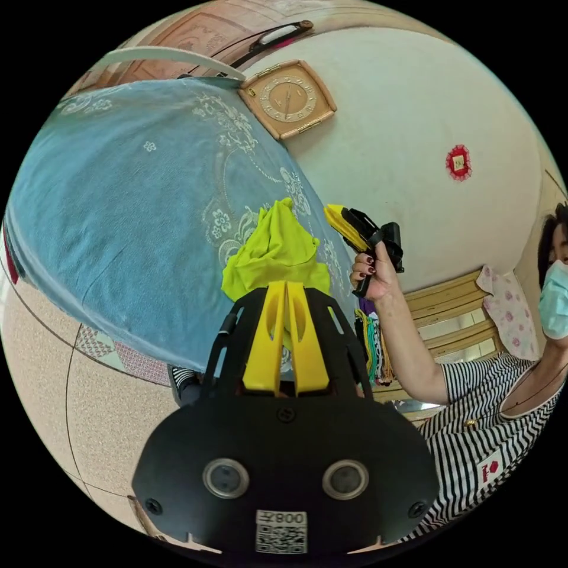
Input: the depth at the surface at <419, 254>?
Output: ~127.6 cm.
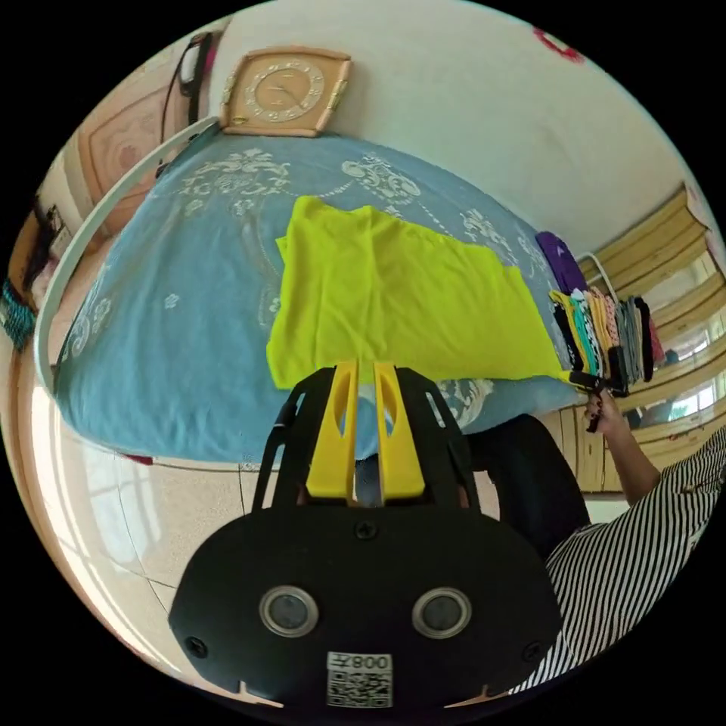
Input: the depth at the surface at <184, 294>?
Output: ~22.8 cm.
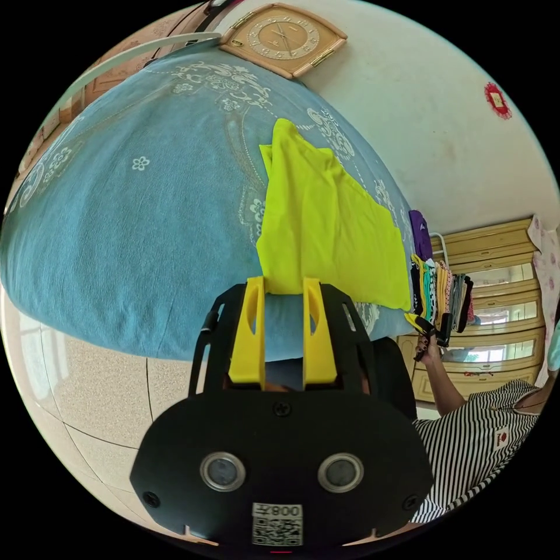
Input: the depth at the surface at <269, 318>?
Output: ~20.2 cm.
